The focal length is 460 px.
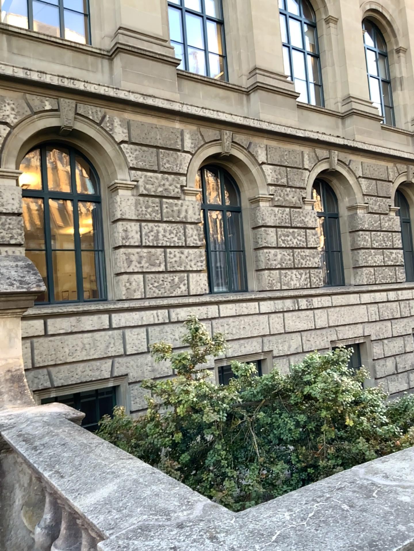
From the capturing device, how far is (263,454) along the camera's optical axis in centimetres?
294

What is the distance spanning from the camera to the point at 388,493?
1.40 m

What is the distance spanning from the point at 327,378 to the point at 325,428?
0.32m

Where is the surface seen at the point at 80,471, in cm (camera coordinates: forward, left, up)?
(172, 47, -76)

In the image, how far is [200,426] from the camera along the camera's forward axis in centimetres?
298

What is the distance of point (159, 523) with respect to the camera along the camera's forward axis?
129 cm

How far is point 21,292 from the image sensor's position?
136 inches

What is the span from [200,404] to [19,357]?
1525 millimetres

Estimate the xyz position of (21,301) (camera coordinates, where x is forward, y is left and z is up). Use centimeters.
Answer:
(344, 138, -24)

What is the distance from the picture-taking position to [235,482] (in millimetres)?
2686

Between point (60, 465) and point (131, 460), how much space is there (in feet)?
0.98

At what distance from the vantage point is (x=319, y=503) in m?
1.34

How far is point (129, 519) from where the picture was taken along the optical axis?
4.41ft

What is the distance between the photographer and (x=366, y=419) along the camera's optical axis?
2.87 meters

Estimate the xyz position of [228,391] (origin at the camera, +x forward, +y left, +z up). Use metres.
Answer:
(2.95, -0.14, -0.79)
